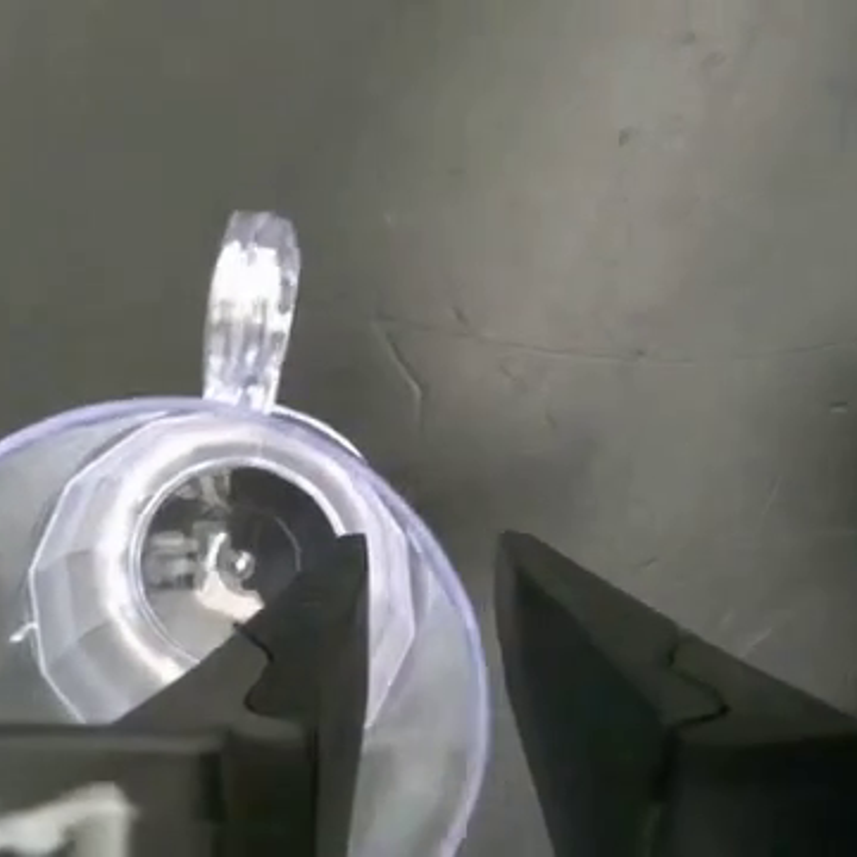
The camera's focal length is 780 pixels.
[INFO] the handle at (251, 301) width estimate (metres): 0.019
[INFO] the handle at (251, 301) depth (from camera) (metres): 0.170
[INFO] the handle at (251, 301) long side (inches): 1.7
